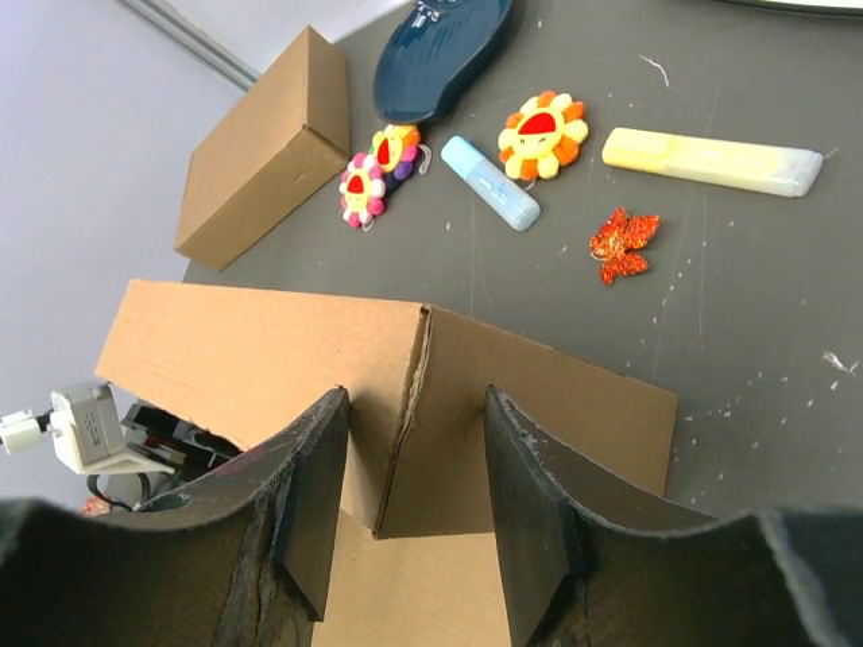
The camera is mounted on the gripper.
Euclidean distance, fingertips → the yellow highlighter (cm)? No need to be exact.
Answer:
23 centimetres
